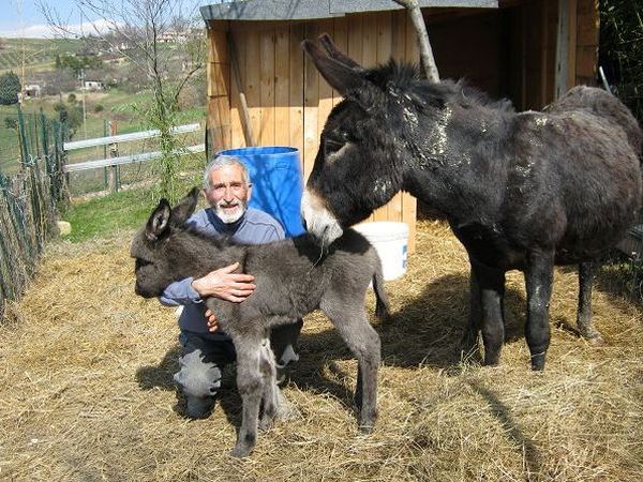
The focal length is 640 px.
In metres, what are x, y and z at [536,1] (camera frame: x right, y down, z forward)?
(3.09, -3.44, 9.27)

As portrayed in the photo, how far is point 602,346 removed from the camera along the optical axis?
498 cm

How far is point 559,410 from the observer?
332cm

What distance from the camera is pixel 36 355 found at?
5.33m

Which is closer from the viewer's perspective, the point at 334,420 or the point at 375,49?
the point at 334,420

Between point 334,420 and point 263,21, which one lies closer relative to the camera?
point 334,420

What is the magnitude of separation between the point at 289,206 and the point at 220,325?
3025 mm

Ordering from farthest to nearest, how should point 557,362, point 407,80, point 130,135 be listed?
point 130,135
point 557,362
point 407,80

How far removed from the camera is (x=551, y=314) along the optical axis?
5672 millimetres

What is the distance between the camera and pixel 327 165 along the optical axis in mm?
3533

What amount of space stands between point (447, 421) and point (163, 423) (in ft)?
6.21

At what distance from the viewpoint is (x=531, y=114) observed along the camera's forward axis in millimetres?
4039

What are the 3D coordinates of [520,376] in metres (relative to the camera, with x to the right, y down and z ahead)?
(1.18, 0.81, 3.84)

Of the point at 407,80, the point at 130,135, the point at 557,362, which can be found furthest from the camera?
the point at 130,135

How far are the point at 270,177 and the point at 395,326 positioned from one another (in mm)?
1952

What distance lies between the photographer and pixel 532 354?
401 cm

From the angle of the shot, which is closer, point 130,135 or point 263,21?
point 263,21

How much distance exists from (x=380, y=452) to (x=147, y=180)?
9876 millimetres

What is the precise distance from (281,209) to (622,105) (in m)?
3.28

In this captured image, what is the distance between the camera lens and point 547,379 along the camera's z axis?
3.72m

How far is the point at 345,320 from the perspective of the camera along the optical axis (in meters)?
3.68

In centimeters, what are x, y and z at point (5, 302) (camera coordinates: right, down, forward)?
(-300, 59, 612)

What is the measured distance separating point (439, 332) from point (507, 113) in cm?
224
